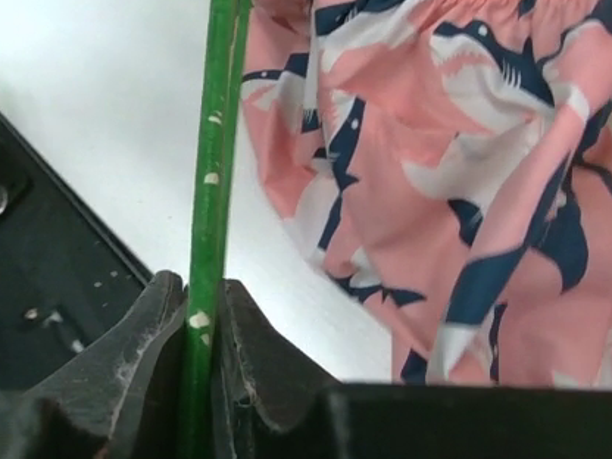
* **more remote of the point at [246, 162] and the point at [16, 105]:** The point at [16, 105]
* **less depth (the point at [6, 433] vs the point at [305, 87]):** The point at [6, 433]
* **distance from the point at [275, 41] to the point at [246, 162]:** 3.3 in
